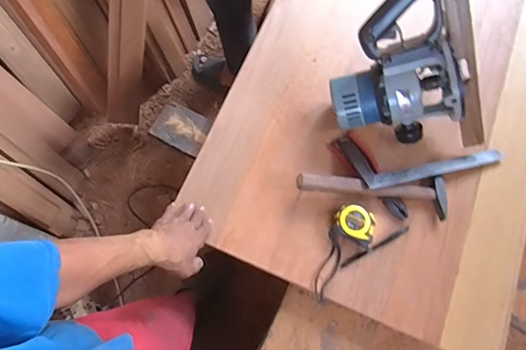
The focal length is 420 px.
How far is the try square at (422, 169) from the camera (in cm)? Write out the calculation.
Edges: (336, 142), (502, 157)
Real size across the view ≈ 32.2 cm
Size in the image = √((502 - 336)² + (157 - 142)²) = 167 px
Distance from the camera = focal length · real size / size in the image = 420 · 32.2 / 167 = 81.0 cm
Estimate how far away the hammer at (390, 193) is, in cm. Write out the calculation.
Edges: (298, 188), (446, 193)
Real size across the view ≈ 27.7 cm
Size in the image = √((446 - 298)² + (193 - 188)²) = 148 px
Distance from the camera = focal length · real size / size in the image = 420 · 27.7 / 148 = 78.6 cm
